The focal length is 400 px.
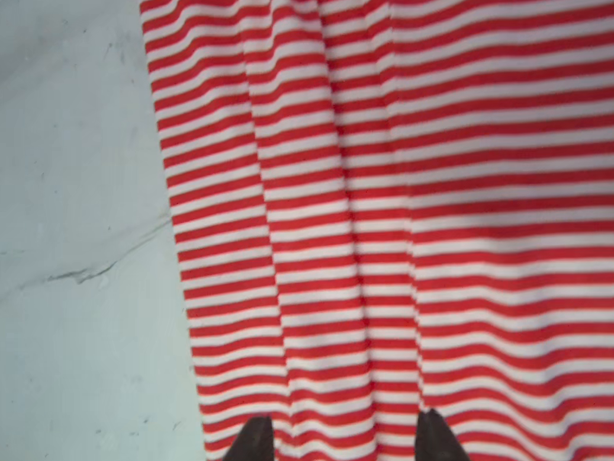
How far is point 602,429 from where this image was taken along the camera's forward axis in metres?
0.158

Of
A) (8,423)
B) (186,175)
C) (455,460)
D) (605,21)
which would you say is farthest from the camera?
(8,423)

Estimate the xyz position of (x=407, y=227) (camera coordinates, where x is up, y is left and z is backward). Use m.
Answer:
(0.002, -0.046, -0.179)

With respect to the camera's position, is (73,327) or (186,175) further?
(73,327)

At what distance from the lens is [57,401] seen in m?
0.273

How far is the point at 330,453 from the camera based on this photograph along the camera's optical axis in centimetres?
20.2

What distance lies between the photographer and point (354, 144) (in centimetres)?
18.3

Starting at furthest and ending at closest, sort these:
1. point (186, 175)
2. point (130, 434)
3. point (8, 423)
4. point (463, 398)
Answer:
point (8, 423) > point (130, 434) > point (186, 175) > point (463, 398)

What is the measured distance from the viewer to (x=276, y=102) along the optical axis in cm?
18.9

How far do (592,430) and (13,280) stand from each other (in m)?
0.329

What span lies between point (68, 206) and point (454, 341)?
228 mm

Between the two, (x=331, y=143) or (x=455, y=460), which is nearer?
(x=455, y=460)

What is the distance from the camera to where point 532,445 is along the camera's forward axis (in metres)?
0.168

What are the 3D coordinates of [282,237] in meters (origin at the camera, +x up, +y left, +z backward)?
(-0.003, 0.011, -0.197)

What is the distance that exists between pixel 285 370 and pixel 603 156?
16.9 cm

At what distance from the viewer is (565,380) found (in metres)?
0.161

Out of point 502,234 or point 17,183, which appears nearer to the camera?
point 502,234

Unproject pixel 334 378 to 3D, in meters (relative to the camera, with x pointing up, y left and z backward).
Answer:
(-0.066, -0.014, -0.196)

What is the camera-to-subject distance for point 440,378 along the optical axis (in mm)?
181

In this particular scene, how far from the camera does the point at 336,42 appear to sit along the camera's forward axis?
18.0 cm

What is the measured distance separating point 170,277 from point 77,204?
7.3 centimetres

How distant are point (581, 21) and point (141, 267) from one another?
0.240 metres

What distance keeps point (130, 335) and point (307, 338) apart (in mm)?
112
